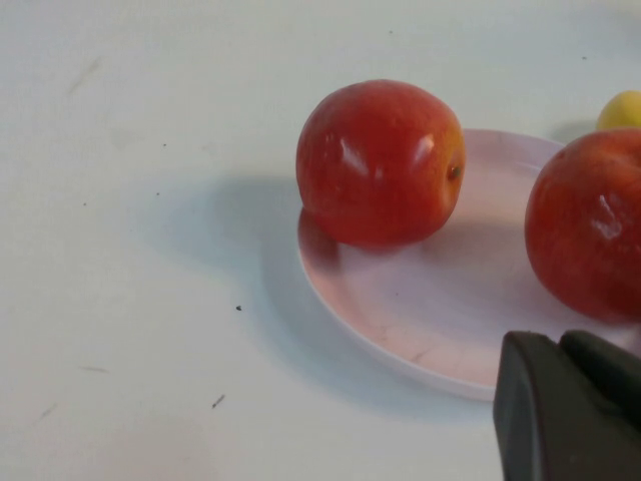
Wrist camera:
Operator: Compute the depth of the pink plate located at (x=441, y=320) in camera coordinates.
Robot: ~270 millimeters
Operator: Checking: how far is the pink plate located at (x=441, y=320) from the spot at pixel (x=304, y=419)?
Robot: ~77 millimeters
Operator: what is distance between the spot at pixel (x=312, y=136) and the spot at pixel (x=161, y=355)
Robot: ~114 millimeters
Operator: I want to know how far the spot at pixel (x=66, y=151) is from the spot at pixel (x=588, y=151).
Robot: ~295 millimeters
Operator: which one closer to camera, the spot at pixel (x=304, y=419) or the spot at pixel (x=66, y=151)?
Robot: the spot at pixel (x=304, y=419)
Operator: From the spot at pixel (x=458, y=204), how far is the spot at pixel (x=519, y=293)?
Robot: ~67 millimeters
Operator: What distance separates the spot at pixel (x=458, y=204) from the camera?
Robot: ~329 millimeters
